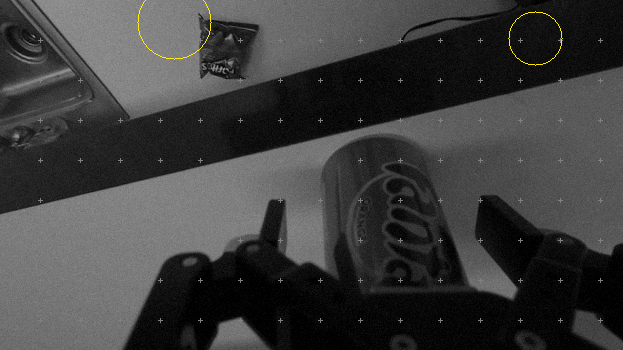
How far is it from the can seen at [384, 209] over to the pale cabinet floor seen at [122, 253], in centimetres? The distance of the can seen at [384, 209] from the pale cabinet floor seen at [122, 253] is about 19.3 centimeters.
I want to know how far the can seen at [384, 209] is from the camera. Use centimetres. The can seen at [384, 209] lies at roughly 14.4 centimeters from the camera.
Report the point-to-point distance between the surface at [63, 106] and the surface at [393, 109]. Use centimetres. Going straight from the surface at [63, 106] to the surface at [393, 109] covers 102.8 centimeters.
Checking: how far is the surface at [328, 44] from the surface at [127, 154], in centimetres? Straight-line distance, the surface at [328, 44] to the surface at [127, 154]: 67.6 centimeters.
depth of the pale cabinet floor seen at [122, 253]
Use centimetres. In this image, the depth of the pale cabinet floor seen at [122, 253] is roughly 24.4 centimeters.
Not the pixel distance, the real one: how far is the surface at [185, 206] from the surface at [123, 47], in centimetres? The surface at [185, 206] and the surface at [123, 47] are 78.2 centimeters apart.
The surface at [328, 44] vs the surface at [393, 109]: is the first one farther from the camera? yes
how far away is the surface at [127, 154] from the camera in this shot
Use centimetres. In camera coordinates, the surface at [127, 154] has a depth of 22.0 centimeters.
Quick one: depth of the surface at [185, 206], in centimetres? From the lens, the surface at [185, 206] is about 20.9 centimeters away.
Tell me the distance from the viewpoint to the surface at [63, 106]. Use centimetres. The surface at [63, 106] appears at a camera distance of 92.6 centimeters.
